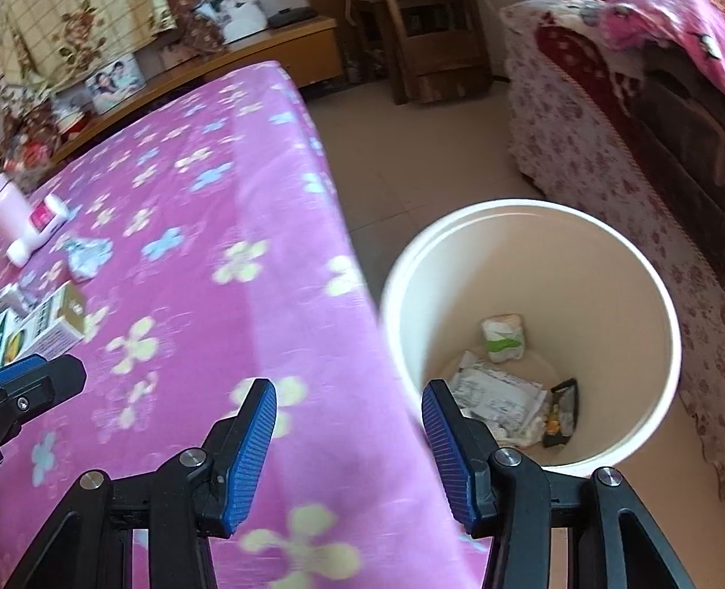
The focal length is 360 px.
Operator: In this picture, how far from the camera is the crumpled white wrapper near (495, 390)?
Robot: 42.3cm
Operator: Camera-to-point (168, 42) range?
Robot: 111.2cm
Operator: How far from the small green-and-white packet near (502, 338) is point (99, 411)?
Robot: 46.0cm
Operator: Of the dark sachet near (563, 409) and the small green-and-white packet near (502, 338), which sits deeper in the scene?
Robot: The small green-and-white packet
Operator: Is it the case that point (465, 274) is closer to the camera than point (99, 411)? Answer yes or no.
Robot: No
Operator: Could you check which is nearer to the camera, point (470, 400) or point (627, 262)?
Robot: Point (627, 262)
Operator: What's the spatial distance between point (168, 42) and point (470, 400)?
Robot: 173.8cm
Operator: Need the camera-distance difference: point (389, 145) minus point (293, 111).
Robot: 70.9cm
